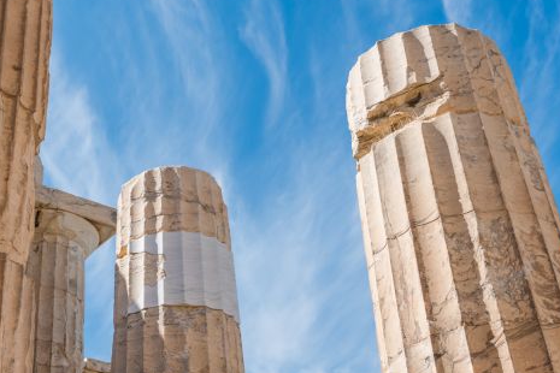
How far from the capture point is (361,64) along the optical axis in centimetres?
859

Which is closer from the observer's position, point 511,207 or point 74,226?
point 511,207

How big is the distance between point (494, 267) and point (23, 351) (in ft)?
11.4

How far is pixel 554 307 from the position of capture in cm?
646

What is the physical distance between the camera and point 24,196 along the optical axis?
6.23 metres

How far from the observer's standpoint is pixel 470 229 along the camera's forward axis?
22.5 feet

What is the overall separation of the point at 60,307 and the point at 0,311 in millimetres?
9074

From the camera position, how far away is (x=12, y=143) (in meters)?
6.30

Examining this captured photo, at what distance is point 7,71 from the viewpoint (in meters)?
6.62

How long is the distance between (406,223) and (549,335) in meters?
1.42

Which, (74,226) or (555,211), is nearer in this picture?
(555,211)

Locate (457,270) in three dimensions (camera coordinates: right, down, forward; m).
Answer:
(1.31, 0.63, 6.73)

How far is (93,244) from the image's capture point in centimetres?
1580

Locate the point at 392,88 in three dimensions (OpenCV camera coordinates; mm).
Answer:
(994, -884, 8042)

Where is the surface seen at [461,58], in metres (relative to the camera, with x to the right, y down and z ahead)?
(1.59, -1.14, 8.00)

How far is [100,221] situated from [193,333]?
4.55 meters

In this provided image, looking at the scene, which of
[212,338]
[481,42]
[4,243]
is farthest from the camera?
[212,338]

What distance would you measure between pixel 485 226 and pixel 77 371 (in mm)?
9070

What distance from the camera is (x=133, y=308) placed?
12.2m

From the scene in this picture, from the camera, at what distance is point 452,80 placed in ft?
25.6

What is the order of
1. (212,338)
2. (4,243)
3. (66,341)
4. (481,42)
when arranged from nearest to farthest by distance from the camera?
(4,243), (481,42), (212,338), (66,341)

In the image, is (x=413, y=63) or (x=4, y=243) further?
(x=413, y=63)

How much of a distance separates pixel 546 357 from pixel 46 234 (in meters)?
10.7
